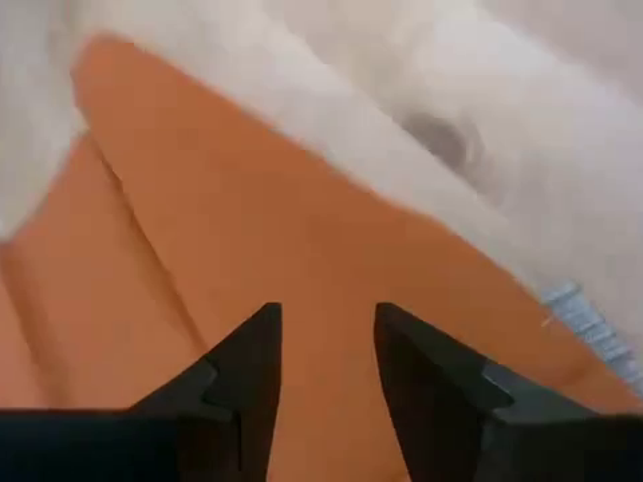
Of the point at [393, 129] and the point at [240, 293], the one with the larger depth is the point at [240, 293].
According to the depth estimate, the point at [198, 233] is one hundred ninety-four millimetres from the camera.
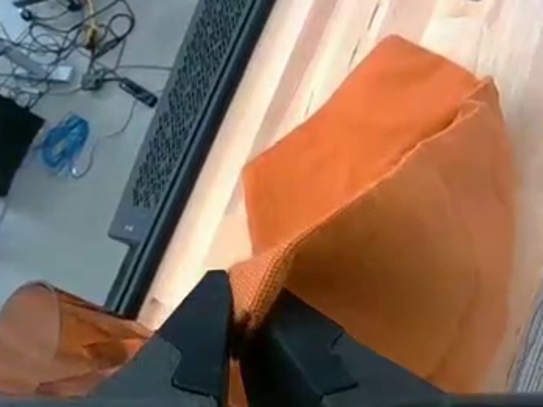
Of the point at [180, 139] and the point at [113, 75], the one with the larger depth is the point at [113, 75].
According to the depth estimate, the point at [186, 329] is seventy-three millimetres from the camera.
